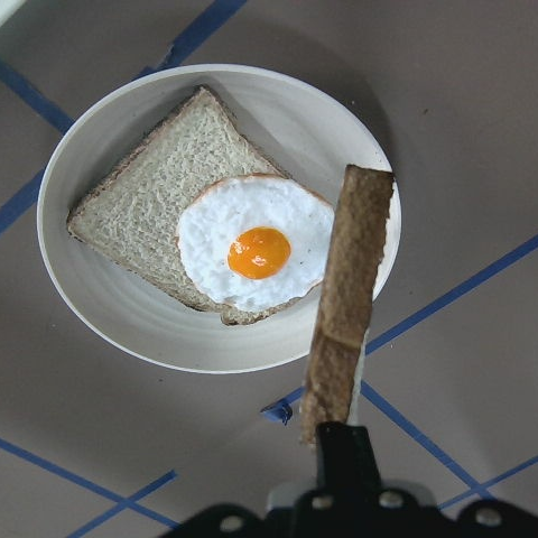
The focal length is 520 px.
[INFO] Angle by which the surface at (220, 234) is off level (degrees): 11
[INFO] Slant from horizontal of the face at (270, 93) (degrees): 46
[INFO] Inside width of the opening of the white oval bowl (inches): 7.4
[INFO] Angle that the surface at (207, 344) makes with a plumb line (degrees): 53
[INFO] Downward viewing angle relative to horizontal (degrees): 55
